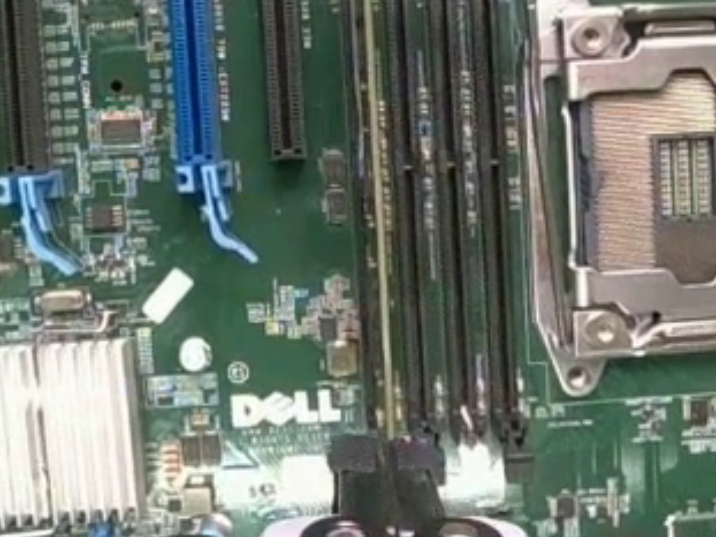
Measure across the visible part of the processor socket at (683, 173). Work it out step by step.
Actual span ≈ 8.4 cm
Edge pixels: (673, 5), (694, 350)
Span in the image = √((694 - 673)² + (350 - 5)²) = 346 px
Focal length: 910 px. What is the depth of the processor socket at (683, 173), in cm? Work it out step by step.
Distance = focal length · actual span / span in the image = 910 · 8.4 / 346 = 22.1 cm
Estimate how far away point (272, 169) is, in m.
0.220
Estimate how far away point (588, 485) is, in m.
0.226
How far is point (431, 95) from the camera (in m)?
0.219
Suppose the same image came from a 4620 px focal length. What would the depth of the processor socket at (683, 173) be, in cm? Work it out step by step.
Distance = focal length · actual span / span in the image = 4620 · 8.4 / 346 = 112.2 cm
